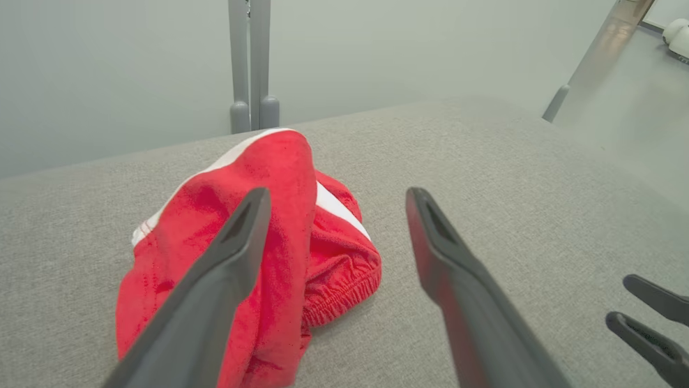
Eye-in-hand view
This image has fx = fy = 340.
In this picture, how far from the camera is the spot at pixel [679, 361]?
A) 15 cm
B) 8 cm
A)
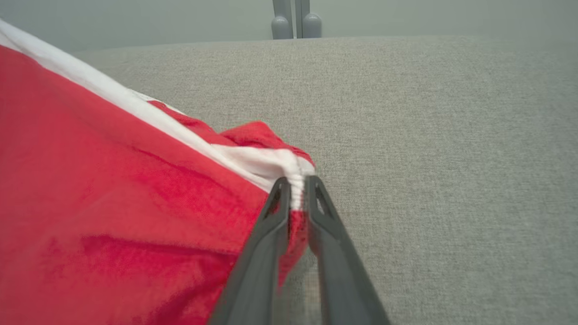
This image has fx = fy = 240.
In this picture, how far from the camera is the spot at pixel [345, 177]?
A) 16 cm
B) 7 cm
A)
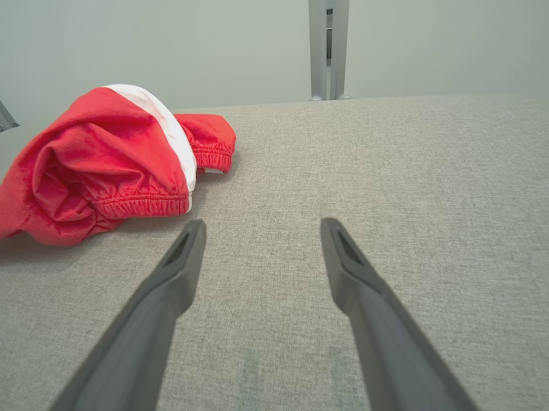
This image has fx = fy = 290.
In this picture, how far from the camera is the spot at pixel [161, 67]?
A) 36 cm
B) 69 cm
B)
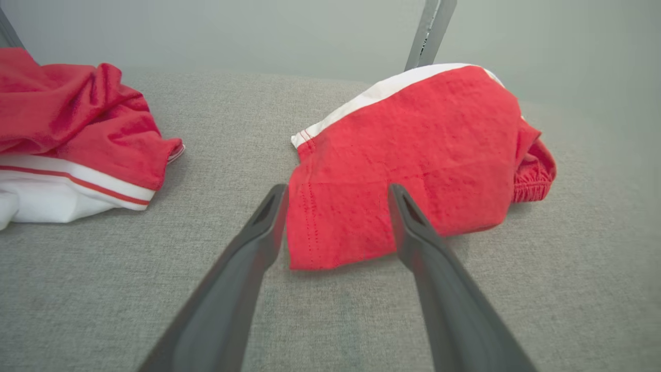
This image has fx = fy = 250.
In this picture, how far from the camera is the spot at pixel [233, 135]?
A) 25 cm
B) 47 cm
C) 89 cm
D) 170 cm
A)
